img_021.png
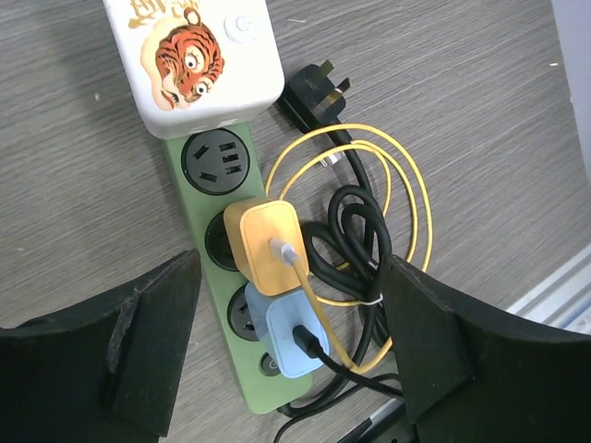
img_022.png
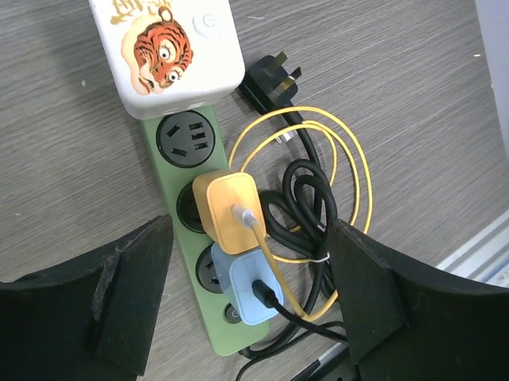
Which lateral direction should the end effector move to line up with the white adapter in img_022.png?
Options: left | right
left
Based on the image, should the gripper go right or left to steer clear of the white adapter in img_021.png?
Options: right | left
right
